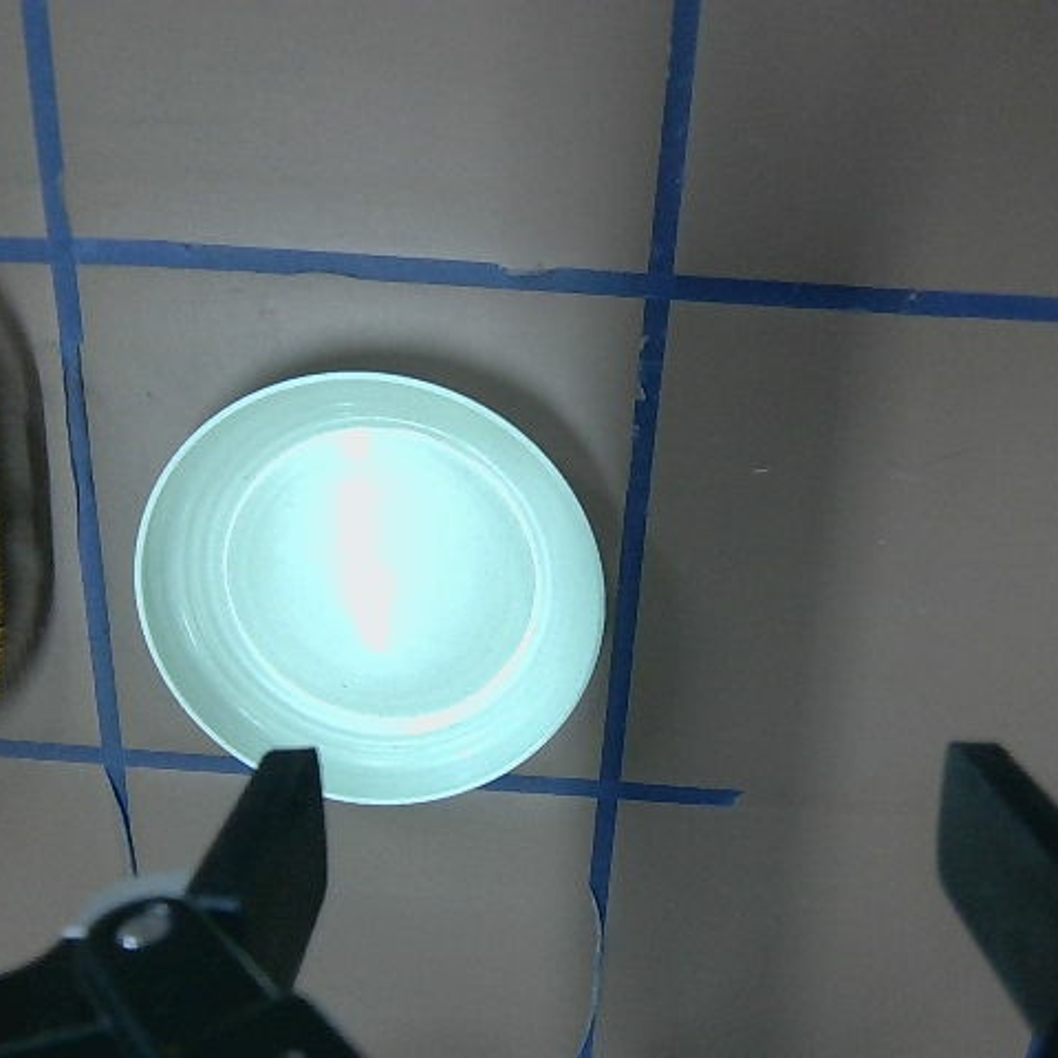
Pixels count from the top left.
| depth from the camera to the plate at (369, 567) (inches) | 17.5 |
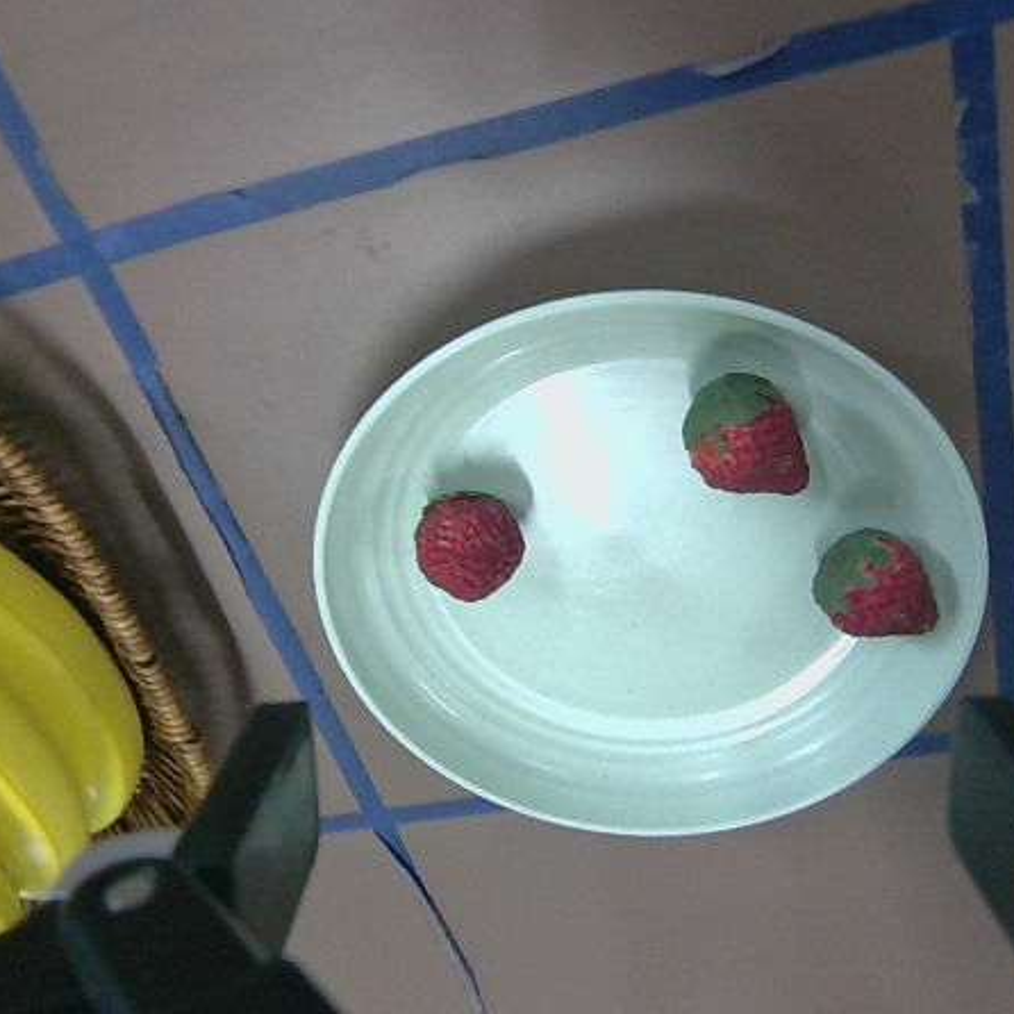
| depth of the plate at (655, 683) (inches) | 13.9 |
